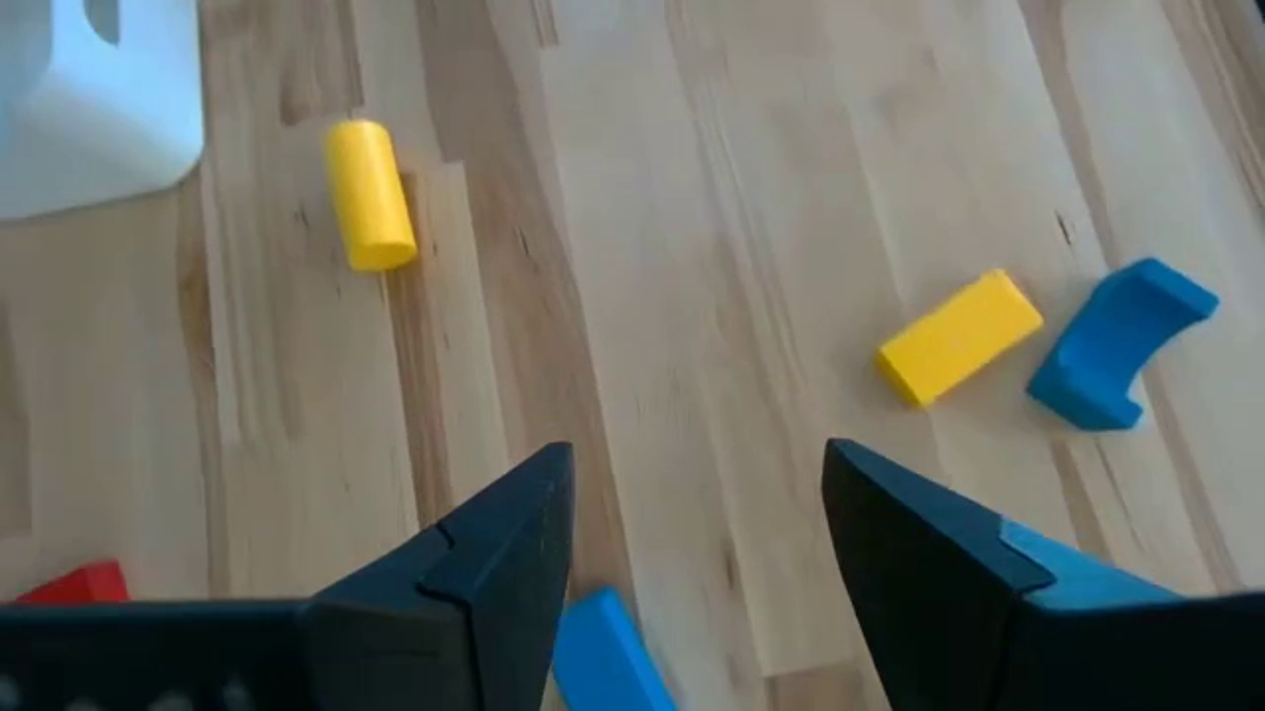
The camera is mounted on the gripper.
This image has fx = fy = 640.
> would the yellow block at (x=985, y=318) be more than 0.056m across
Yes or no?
no
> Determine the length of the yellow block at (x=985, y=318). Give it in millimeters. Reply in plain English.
The actual length of the yellow block at (x=985, y=318) is close to 62mm.
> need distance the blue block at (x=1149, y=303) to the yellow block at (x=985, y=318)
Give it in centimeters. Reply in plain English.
The estimated distance from the yellow block at (x=985, y=318) to the blue block at (x=1149, y=303) is 5.9cm.
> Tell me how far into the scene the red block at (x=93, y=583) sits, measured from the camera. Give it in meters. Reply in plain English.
In this image, the depth of the red block at (x=93, y=583) is roughly 0.276m.
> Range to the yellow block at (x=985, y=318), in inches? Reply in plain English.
The estimated depth of the yellow block at (x=985, y=318) from the camera is 10.2in.
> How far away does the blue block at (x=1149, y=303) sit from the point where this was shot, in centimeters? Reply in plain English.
Relative to the camera, the blue block at (x=1149, y=303) sits at a depth of 24.6cm.
